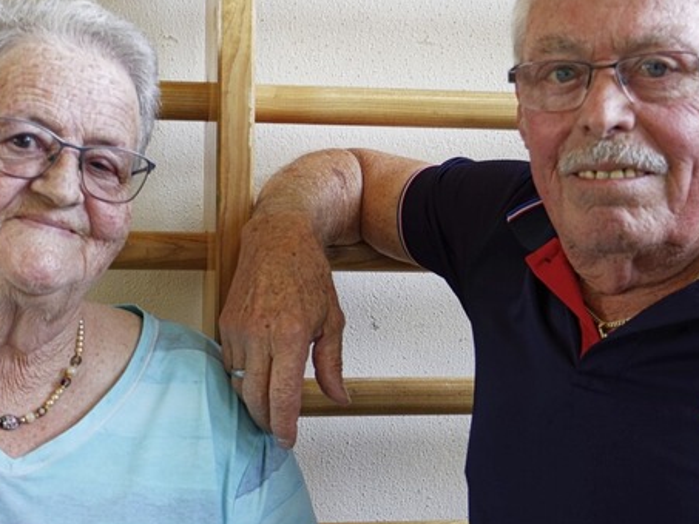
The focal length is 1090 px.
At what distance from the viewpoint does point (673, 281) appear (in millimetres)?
1048

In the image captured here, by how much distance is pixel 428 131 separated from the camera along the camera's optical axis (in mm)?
1503

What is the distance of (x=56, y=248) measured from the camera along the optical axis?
1.04m

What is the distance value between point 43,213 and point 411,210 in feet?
1.45

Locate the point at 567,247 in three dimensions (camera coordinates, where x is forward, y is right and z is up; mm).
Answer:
(1048, 207, 14)

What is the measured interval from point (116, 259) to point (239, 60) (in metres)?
0.29

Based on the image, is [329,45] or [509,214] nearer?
[509,214]

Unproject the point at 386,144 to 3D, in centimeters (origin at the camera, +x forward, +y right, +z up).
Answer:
(149, 5, 16)

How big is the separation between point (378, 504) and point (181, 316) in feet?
1.25

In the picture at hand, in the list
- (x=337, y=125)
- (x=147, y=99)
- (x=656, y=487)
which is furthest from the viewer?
(x=337, y=125)

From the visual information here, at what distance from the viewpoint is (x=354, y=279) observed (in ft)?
4.92

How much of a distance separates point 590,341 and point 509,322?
11 cm

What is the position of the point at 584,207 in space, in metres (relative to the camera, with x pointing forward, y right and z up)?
(1.01, 0.21, 0.05)

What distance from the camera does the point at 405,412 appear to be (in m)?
1.39

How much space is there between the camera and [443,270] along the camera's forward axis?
1286mm

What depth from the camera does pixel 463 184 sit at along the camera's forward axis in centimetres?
128

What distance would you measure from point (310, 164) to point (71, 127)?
1.07 ft

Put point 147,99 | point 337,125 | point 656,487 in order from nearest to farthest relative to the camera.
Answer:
1. point 656,487
2. point 147,99
3. point 337,125

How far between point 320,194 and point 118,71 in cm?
27

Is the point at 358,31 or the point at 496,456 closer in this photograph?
the point at 496,456

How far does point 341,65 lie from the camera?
4.78 ft

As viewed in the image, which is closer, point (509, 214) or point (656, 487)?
point (656, 487)

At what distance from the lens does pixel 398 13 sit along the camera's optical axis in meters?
1.46
